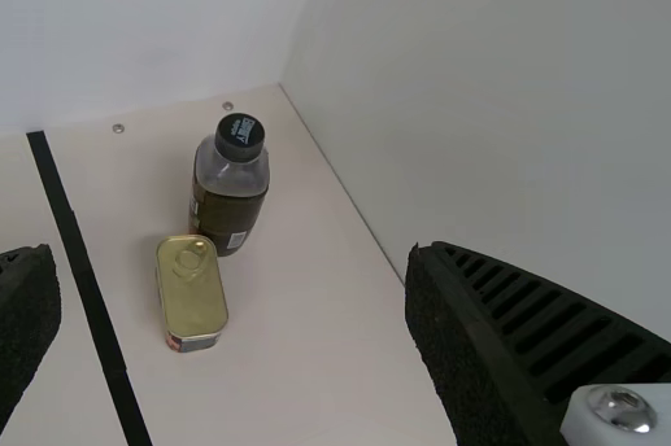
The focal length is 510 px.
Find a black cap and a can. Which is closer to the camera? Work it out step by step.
Black cap: at (240, 135), depth ≈ 41.0 cm
Can: at (192, 296), depth ≈ 45.7 cm
Depths: 41.0 < 45.7
Closer: black cap
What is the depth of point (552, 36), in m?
0.349
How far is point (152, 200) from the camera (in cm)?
55.6
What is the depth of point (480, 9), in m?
0.391
